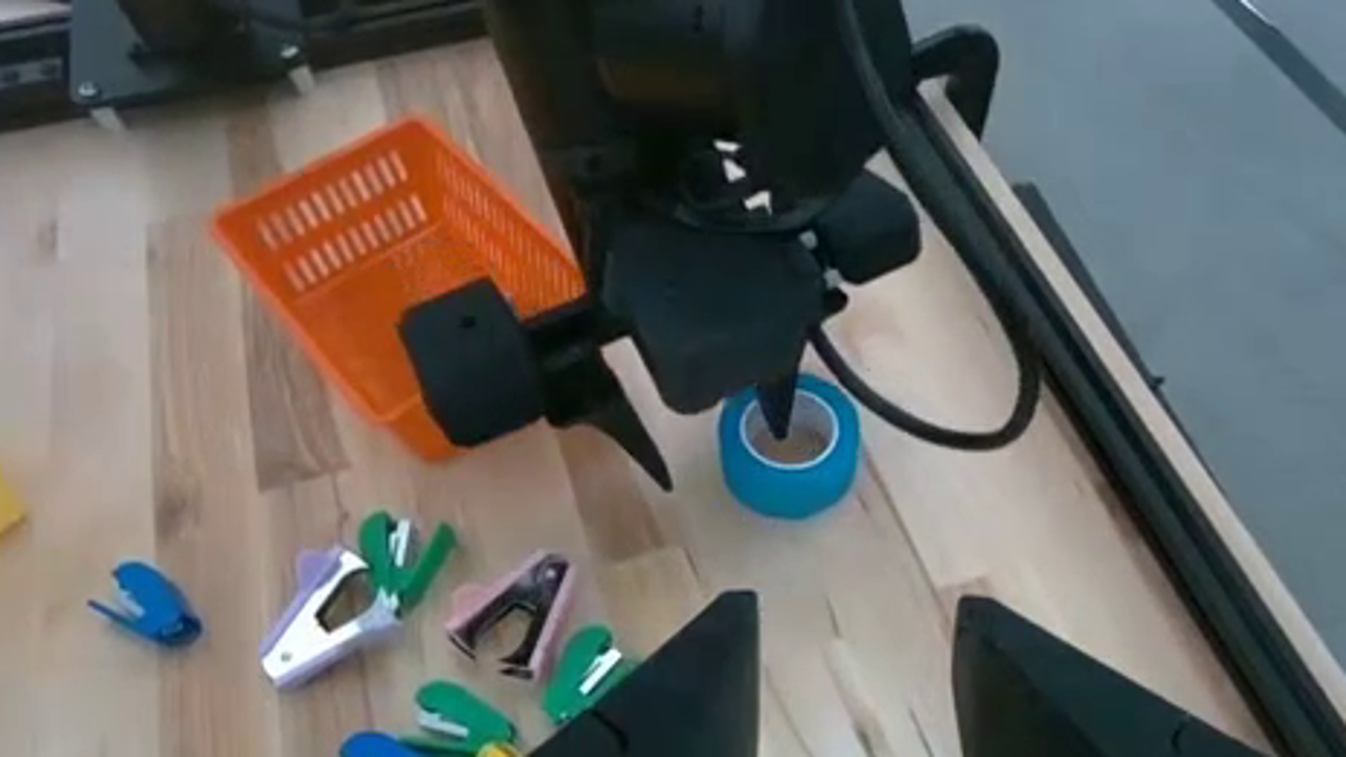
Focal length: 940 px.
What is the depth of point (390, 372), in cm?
44.6
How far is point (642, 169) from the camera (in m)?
0.296
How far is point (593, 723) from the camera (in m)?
0.073
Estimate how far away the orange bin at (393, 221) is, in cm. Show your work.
Real size ~ 12.2 cm
Edges: (314, 355), (492, 177)
Size in pixels = sqrt((492 - 314)**2 + (355 - 177)**2) = 252 px
Distance from the camera = focal length * real size / size in pixels = 940 * 12.2 / 252 = 45.5 cm
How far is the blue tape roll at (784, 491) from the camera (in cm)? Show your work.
Real size ~ 5.9 cm
Edges: (720, 446), (860, 446)
Size in pixels = 860 - 720 = 140 px
Distance from the camera = focal length * real size / size in pixels = 940 * 5.9 / 140 = 39.6 cm
